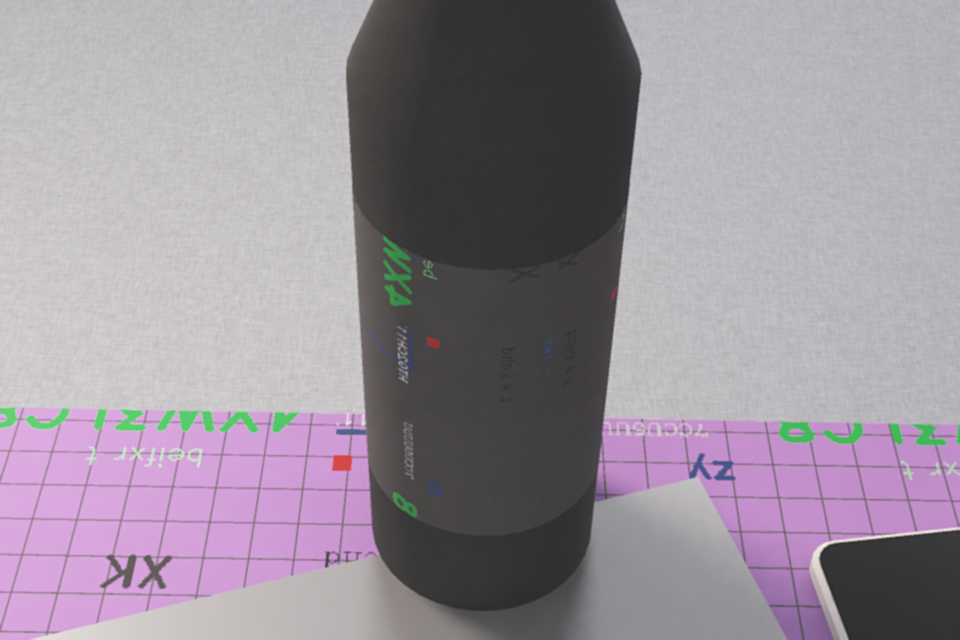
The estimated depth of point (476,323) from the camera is 38.7 centimeters.
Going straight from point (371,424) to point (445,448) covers 3.4 centimeters.
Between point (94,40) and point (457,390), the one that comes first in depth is point (457,390).
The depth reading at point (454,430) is 41.7 centimeters.
